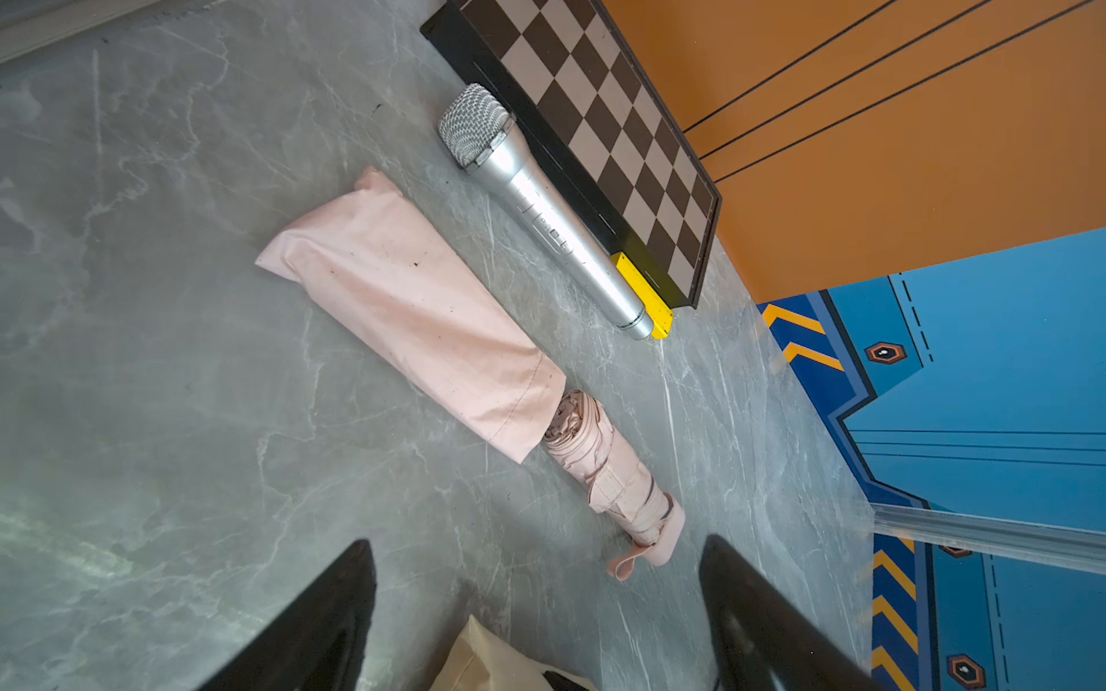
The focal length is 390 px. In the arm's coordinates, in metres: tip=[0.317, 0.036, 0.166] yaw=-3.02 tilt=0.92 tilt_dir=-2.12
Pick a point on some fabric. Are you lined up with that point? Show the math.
Fabric: at (374, 265)
Spot straight below the gripper: (362, 485)
Error right in the picture ≈ -0.010 m, ignoring height (the point only appears right of the landing spot because of the viewpoint)
Error up in the picture ≈ 0.111 m
Picture right, in the arm's axes = (cos(yaw), sin(yaw)) = (cos(-3.02), sin(-3.02)) = (-0.993, -0.121)
Picture up, in the arm's axes = (-sin(yaw), cos(yaw)) = (0.121, -0.993)
Move = error right * picture right + error up * picture up = -0.010 * (-0.993, -0.121) + 0.111 * (0.121, -0.993) = (0.023, -0.109) m
Target = tip + move = (0.317, 0.036) + (0.023, -0.109) = (0.340, -0.073) m
Distance to move = sqrt(0.023^2 + (-0.109)^2) = 0.111 m
Lined up (within 0.02 m)? 0.111 >= 0.02, so no
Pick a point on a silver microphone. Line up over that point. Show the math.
Silver microphone: at (485, 142)
Spot straight below the gripper: (362, 485)
Error right in the picture ≈ 0.046 m
Error up in the picture ≈ 0.196 m
Picture right, in the arm's axes = (cos(yaw), sin(yaw)) = (cos(-3.02), sin(-3.02)) = (-0.993, -0.121)
Picture up, in the arm's axes = (-sin(yaw), cos(yaw)) = (0.121, -0.993)
Move = error right * picture right + error up * picture up = 0.046 * (-0.993, -0.121) + 0.196 * (0.121, -0.993) = (-0.022, -0.200) m
Target = tip + move = (0.317, 0.036) + (-0.022, -0.200) = (0.295, -0.164) m
Distance to move = sqrt((-0.022)^2 + (-0.200)^2) = 0.201 m
Already lined up (within 0.02 m)? 0.201 >= 0.02, so no
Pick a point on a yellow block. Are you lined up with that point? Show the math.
Yellow block: at (658, 310)
Spot straight below the gripper: (362, 485)
Error right in the picture ≈ 0.261 m
Error up in the picture ≈ 0.133 m
Picture right, in the arm's axes = (cos(yaw), sin(yaw)) = (cos(-3.02), sin(-3.02)) = (-0.993, -0.121)
Picture up, in the arm's axes = (-sin(yaw), cos(yaw)) = (0.121, -0.993)
Move = error right * picture right + error up * picture up = 0.261 * (-0.993, -0.121) + 0.133 * (0.121, -0.993) = (-0.243, -0.164) m
Target = tip + move = (0.317, 0.036) + (-0.243, -0.164) = (0.074, -0.128) m
Distance to move = sqrt((-0.243)^2 + (-0.164)^2) = 0.293 m
Lined up (within 0.02 m)? 0.293 >= 0.02, so no
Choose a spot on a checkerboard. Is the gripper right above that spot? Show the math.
Checkerboard: at (550, 39)
Spot straight below the gripper: (362, 485)
Error right in the picture ≈ 0.102 m
Error up in the picture ≈ 0.309 m
Picture right, in the arm's axes = (cos(yaw), sin(yaw)) = (cos(-3.02), sin(-3.02)) = (-0.993, -0.121)
Picture up, in the arm's axes = (-sin(yaw), cos(yaw)) = (0.121, -0.993)
Move = error right * picture right + error up * picture up = 0.102 * (-0.993, -0.121) + 0.309 * (0.121, -0.993) = (-0.064, -0.319) m
Target = tip + move = (0.317, 0.036) + (-0.064, -0.319) = (0.253, -0.283) m
Distance to move = sqrt((-0.064)^2 + (-0.319)^2) = 0.325 m
Lined up (within 0.02 m)? 0.325 >= 0.02, so no
